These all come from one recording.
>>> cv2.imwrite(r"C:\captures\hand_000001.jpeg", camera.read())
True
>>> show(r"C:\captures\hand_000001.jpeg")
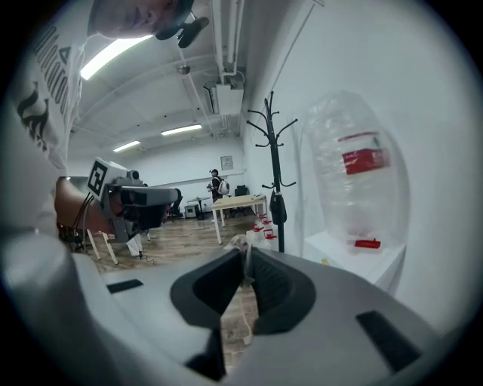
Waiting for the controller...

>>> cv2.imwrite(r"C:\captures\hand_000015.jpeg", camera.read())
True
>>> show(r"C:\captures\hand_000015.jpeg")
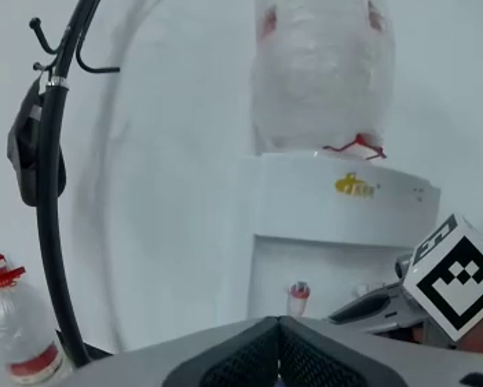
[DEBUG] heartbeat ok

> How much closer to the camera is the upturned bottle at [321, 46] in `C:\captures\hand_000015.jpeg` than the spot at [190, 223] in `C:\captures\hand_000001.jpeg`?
10.8 feet.
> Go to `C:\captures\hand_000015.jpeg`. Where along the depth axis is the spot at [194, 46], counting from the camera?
~1.8 feet.
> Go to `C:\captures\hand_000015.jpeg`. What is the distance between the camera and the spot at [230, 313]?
~0.9 feet.
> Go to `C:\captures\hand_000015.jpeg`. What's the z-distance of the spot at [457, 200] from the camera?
~1.5 feet.
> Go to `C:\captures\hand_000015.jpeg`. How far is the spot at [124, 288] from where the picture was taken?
~2.1 feet.
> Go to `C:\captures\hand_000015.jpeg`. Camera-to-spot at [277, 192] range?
~0.8 feet.
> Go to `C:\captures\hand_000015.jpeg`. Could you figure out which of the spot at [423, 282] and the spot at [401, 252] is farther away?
The spot at [401, 252].
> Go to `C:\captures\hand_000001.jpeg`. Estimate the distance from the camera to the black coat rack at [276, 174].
~2.8 feet.
